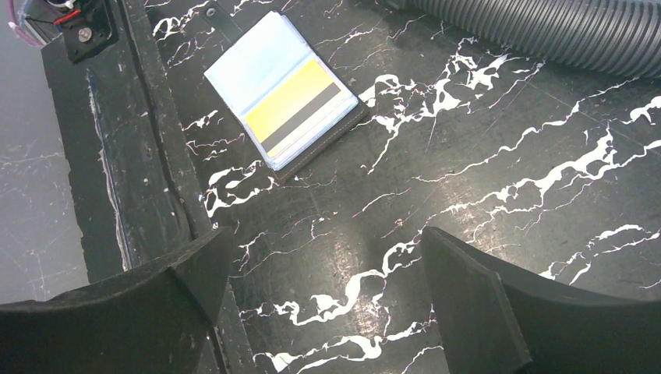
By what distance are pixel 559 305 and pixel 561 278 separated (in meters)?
0.219

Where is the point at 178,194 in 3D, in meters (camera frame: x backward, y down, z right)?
(-0.344, 0.004, -0.155)

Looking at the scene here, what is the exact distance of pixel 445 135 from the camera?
0.908ft

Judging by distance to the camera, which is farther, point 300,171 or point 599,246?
point 300,171

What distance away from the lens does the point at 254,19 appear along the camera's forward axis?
13.79 inches

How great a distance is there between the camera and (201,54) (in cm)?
36.2

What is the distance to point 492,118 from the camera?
0.269 meters

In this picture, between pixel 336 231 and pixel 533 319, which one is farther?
pixel 336 231

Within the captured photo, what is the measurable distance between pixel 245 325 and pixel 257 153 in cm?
15.6

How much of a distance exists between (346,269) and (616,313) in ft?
0.784

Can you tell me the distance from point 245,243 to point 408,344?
0.163 meters

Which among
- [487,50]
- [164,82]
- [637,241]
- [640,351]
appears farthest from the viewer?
[164,82]

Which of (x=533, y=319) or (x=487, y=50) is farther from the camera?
(x=487, y=50)

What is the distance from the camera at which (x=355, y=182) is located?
0.291 m

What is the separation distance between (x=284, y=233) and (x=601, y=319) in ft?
0.868

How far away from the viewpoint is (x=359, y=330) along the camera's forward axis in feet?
0.884

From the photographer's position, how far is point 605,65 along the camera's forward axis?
0.762 ft

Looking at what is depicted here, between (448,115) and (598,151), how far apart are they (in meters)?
0.109

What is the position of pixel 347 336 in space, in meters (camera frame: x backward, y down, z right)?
(-0.271, 0.118, 0.013)

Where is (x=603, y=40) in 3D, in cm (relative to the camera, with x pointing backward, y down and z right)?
(-22.3, -10.0, 18.2)

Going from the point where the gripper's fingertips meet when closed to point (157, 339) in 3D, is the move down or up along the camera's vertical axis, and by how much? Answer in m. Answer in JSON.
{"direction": "down", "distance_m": 0.018}

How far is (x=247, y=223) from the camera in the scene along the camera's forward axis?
0.313m

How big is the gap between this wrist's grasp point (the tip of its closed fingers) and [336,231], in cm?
14.0

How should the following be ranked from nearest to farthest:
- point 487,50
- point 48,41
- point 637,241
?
point 637,241 → point 487,50 → point 48,41

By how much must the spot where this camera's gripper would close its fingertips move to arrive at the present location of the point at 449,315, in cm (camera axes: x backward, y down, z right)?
(3.4, 2.4, 4.2)

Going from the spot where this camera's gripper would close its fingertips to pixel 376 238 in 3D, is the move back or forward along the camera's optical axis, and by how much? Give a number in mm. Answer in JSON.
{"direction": "forward", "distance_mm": 129}

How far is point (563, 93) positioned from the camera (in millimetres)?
257
